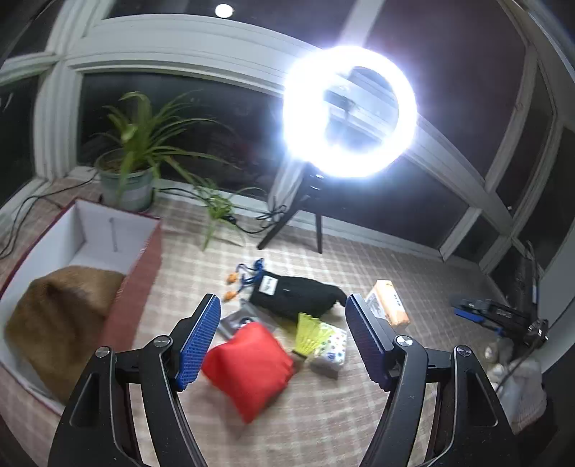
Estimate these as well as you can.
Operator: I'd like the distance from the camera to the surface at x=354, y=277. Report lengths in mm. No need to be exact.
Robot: approx. 563 mm
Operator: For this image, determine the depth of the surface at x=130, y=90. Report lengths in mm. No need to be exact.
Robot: approx. 349 mm
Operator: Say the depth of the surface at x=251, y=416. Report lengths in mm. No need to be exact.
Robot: approx. 201 mm
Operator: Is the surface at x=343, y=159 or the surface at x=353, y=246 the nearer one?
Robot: the surface at x=343, y=159
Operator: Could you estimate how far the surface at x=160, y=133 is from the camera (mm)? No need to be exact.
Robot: approx. 402 mm
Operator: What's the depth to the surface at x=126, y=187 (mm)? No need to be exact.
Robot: approx. 346 mm
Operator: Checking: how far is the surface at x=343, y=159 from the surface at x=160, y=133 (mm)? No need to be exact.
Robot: approx. 403 mm
